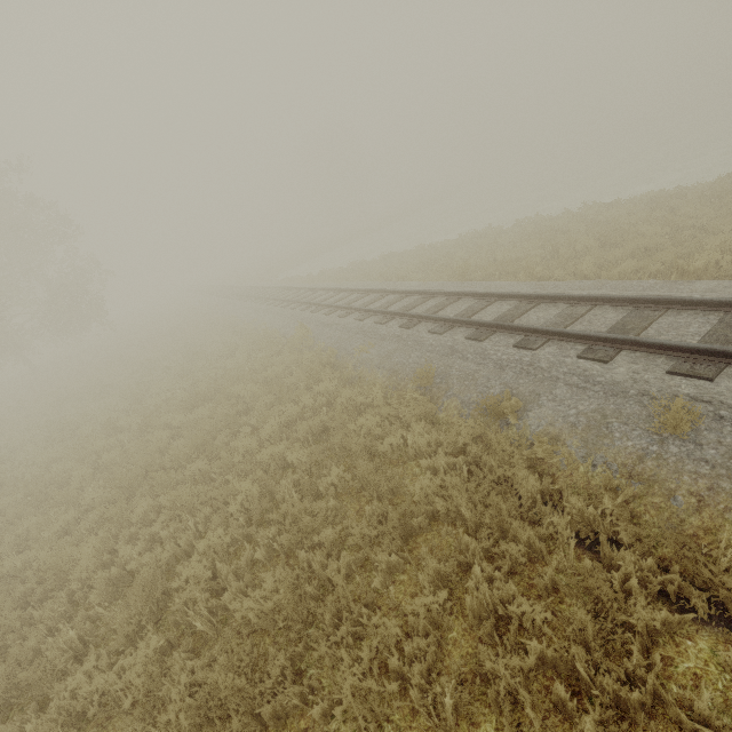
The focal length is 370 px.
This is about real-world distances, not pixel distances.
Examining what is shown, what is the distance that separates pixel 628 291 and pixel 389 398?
5.64 metres

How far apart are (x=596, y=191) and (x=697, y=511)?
89.8 feet

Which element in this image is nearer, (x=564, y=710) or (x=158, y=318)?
(x=564, y=710)

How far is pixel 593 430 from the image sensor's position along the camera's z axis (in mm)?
4762

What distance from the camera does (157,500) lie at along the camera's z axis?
6902 millimetres

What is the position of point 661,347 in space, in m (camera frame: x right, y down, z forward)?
(4.29, -0.27, 5.31)

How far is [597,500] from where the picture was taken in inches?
163

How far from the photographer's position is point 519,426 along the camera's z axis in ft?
17.8

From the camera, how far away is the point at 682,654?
119 inches

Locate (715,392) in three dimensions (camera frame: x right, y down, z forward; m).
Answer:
(4.23, 0.33, 4.43)

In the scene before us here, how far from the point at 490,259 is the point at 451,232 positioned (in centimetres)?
1506

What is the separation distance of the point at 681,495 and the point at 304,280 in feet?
76.1

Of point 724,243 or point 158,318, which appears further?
point 158,318

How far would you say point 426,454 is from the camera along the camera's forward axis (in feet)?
18.8

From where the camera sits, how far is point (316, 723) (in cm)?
340

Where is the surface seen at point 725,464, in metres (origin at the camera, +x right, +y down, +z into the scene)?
(3.68, 1.01, 3.75)

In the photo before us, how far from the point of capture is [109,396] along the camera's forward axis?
1493 centimetres

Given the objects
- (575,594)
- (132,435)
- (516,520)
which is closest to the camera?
(575,594)

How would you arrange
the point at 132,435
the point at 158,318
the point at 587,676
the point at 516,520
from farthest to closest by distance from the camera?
the point at 158,318
the point at 132,435
the point at 516,520
the point at 587,676

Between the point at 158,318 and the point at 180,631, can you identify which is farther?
the point at 158,318

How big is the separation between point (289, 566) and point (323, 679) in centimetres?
155

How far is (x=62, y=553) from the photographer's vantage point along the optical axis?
20.1 feet
